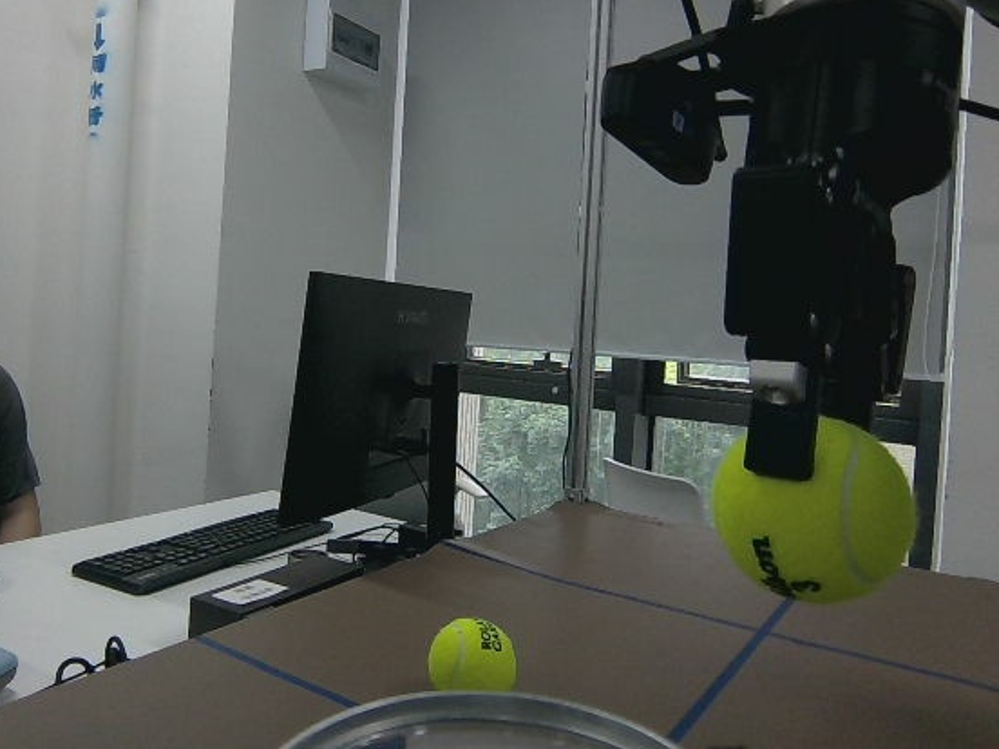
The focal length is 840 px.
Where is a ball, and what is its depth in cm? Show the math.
Pixel: (827, 536)
Endpoints: (721, 536), (909, 490)
Apparent size = √((909 - 721)² + (536 - 490)²) = 194 px
Real size ≈ 6.8 cm
Distance from the camera = focal length × real size / apparent size = 840 × 6.8 / 194 = 29.4 cm
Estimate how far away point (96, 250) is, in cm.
242.5
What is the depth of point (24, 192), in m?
2.42
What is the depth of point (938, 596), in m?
1.01
